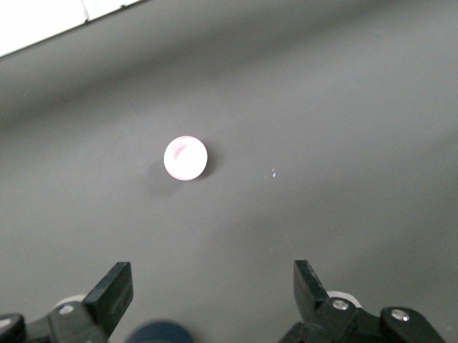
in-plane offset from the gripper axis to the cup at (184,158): Left 8.1 centimetres and up 6.0 centimetres
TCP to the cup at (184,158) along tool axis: 38.4 centimetres
